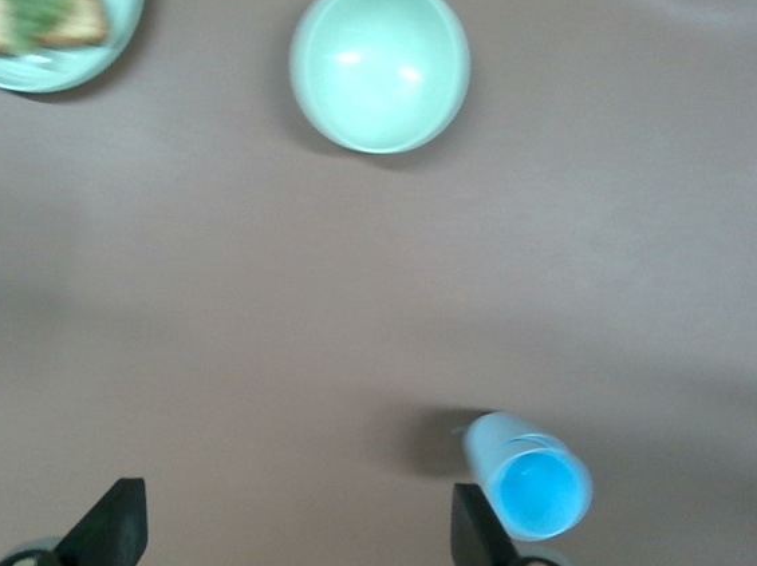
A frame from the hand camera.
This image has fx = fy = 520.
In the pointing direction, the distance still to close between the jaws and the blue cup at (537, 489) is 0.28m.
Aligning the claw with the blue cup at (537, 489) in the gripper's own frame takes 0.19m to the right and 0.12m down.
